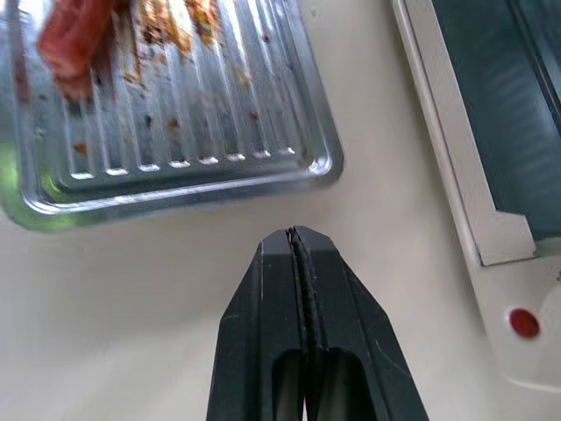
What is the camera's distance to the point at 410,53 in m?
0.20

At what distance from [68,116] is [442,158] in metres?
0.18

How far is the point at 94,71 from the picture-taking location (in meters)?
0.15

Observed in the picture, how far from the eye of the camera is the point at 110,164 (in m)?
0.14

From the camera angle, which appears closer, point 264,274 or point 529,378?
point 264,274

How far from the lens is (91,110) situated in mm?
146

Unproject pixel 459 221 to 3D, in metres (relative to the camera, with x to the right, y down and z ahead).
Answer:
(0.099, 0.006, 0.186)

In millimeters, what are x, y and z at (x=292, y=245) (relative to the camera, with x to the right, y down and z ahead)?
(4, 8, 83)

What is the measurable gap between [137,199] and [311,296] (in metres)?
0.10

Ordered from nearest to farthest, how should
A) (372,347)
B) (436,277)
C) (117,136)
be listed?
(372,347)
(117,136)
(436,277)

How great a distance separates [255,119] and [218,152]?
0.03m

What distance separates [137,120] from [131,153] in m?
0.02

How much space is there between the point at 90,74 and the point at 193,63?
46mm

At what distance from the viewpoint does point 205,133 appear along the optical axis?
16.0 centimetres

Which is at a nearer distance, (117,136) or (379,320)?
(379,320)

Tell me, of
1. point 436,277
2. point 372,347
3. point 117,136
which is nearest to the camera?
point 372,347

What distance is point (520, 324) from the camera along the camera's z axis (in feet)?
0.55

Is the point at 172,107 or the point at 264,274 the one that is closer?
the point at 264,274

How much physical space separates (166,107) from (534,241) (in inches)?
7.32

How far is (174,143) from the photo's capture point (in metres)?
0.15

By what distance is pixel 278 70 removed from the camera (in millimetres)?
181

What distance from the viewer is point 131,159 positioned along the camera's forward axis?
146 mm

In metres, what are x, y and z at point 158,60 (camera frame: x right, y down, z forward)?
(-0.056, -0.071, 0.163)
